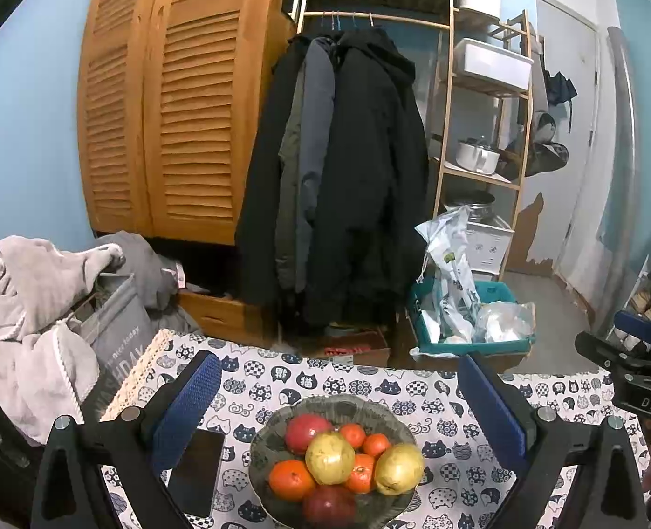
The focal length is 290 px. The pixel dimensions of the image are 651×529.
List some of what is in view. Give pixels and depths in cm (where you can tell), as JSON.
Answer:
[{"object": "cat-print tablecloth", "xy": [451, 472], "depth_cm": 31.8}, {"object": "dark glass bowl", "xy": [382, 420]}, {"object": "dark phone", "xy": [197, 472], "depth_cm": 31.7}, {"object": "grey laundry bag", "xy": [106, 328], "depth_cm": 43.9}]

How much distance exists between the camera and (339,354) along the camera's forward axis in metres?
0.891

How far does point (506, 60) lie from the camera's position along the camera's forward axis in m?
0.542

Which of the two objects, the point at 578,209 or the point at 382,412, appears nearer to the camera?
the point at 382,412

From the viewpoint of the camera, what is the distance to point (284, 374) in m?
0.501

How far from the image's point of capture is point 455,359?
637mm

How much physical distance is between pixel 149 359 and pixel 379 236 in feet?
2.040

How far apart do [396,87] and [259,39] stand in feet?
1.244

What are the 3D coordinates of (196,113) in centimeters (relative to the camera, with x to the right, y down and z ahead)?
(-34.9, -40.7, 63.7)

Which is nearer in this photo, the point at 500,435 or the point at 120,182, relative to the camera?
the point at 500,435

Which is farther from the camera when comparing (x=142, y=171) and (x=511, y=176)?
(x=511, y=176)

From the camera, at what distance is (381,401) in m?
0.457

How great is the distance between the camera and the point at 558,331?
1.155 m

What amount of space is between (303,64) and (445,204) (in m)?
0.666

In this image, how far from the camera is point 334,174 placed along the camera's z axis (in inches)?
23.42

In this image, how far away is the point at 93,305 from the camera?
525mm

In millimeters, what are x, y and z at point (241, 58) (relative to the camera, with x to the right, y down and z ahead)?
(-214, -509, 552)

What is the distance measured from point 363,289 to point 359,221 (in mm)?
234
